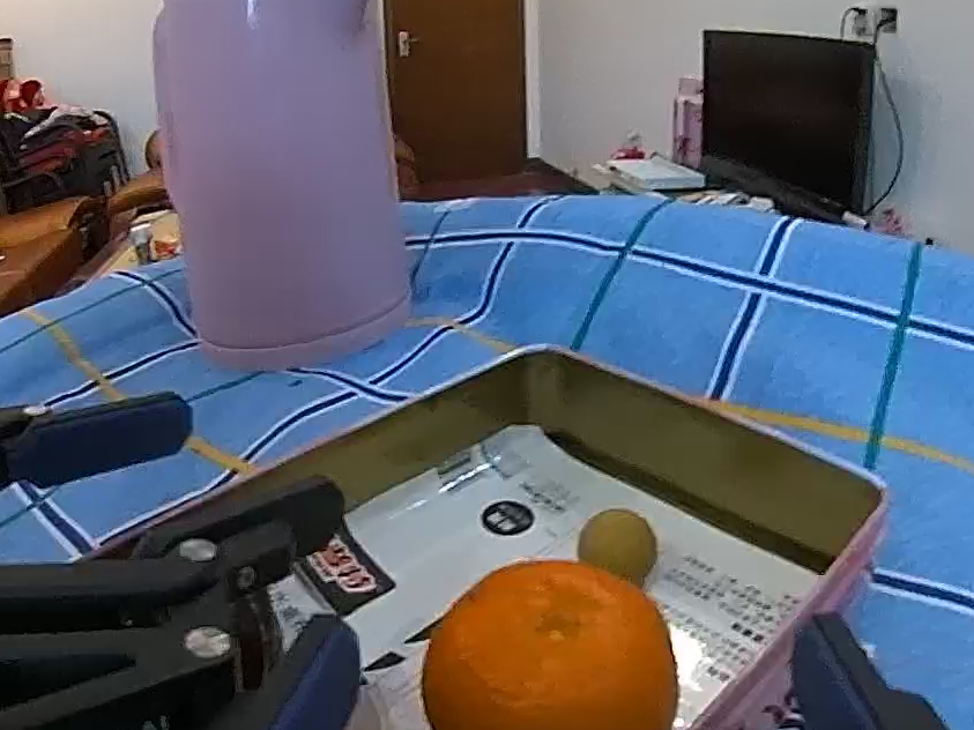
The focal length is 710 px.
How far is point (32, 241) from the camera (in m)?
2.44
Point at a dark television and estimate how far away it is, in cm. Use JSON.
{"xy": [786, 101], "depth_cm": 173.6}
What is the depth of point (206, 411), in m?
0.32
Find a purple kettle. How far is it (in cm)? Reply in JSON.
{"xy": [266, 38], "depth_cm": 28.3}
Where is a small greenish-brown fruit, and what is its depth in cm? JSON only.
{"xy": [619, 544], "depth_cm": 21.4}
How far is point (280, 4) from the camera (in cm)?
27.6
